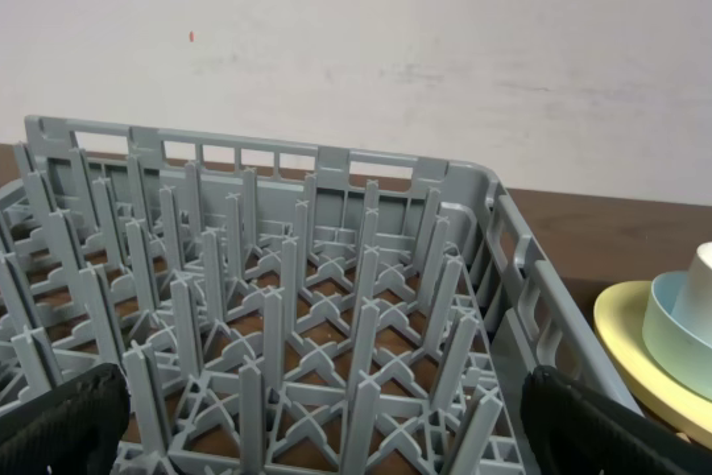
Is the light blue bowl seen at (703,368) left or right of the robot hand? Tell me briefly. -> My answer: right.
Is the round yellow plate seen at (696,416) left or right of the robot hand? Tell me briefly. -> My answer: right.
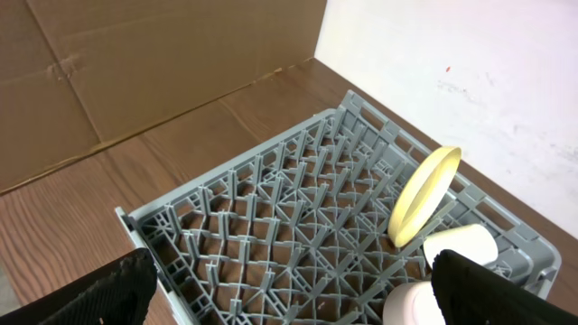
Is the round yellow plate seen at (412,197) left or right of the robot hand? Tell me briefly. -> My answer: right.
